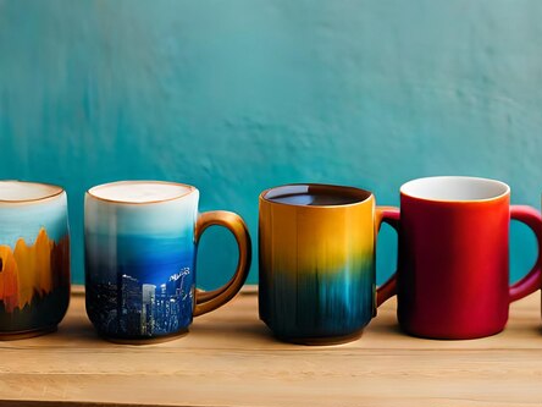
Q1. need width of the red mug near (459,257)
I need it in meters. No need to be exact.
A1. 0.09 m or so.

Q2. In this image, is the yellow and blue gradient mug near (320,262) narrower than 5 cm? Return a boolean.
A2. false

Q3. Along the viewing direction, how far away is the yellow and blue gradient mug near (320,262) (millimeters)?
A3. About 991 mm.

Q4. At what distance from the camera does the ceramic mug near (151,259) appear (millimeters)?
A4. 989 mm from the camera.

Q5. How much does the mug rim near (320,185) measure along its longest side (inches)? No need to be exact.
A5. I'd guess 3 in.

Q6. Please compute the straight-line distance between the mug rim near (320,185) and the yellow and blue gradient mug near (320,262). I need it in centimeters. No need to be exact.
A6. The distance is about 7 cm.

